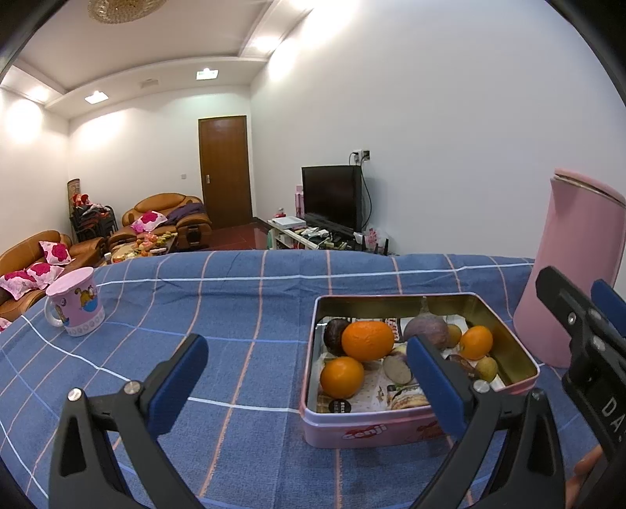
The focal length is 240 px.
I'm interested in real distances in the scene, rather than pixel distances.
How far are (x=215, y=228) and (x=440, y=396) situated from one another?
454.4 centimetres

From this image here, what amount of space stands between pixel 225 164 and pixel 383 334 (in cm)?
444.7

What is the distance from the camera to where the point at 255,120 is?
3.605 metres

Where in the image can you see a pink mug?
[74, 302]

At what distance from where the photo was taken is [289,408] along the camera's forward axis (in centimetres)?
17.8

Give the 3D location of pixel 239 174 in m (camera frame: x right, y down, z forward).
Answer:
(-1.222, -1.719, 4.093)

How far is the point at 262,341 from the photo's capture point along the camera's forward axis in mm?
261

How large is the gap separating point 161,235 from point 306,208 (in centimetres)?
156.8

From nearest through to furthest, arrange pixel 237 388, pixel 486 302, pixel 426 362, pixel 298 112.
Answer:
pixel 426 362 < pixel 237 388 < pixel 486 302 < pixel 298 112

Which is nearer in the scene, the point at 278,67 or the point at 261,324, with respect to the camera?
the point at 261,324

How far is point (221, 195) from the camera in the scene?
405.8 centimetres

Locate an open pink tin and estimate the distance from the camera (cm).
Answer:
(415, 431), 12.6 cm

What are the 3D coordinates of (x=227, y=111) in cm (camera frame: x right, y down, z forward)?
(-142.5, -285.7, 355.5)

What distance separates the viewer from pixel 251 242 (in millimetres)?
3413

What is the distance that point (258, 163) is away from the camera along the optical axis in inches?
150.17

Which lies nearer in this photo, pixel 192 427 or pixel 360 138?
pixel 192 427

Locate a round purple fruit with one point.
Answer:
[427,331]

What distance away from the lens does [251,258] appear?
33.8 cm

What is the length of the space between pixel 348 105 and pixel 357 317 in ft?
5.938

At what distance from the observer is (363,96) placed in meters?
1.344
